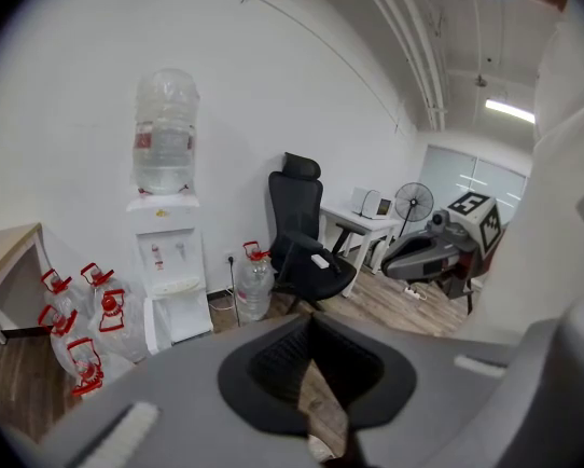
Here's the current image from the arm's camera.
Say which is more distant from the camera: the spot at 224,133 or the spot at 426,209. the spot at 426,209
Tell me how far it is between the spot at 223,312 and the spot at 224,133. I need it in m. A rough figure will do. 1.22 meters
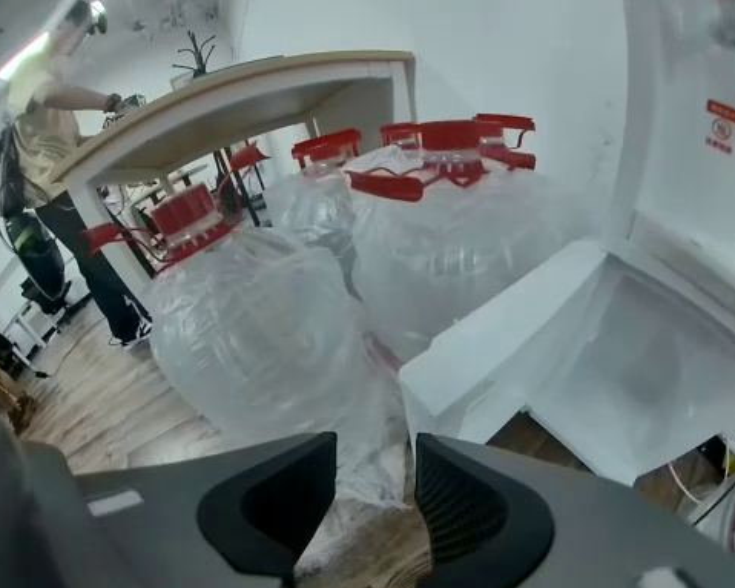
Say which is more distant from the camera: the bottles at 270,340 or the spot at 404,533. the spot at 404,533
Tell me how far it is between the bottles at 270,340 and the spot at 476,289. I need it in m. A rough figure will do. 0.21 meters
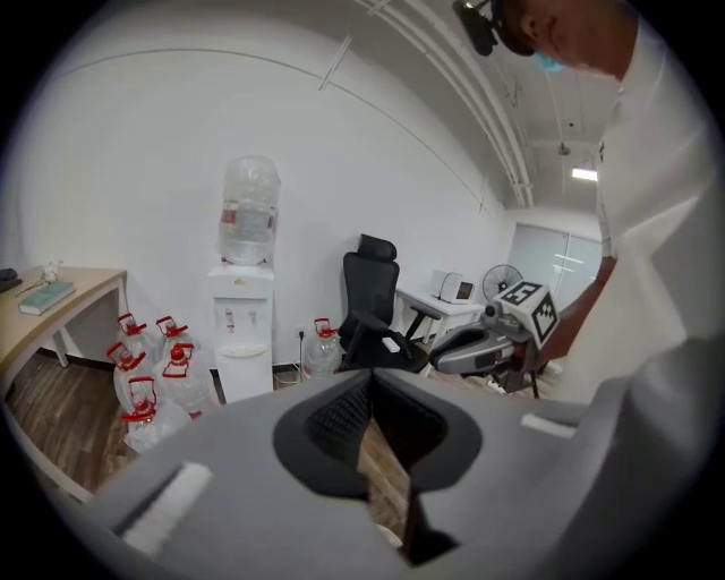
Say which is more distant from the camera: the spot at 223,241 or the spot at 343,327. the spot at 343,327
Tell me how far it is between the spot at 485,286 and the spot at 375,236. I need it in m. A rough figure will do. 3.10 meters
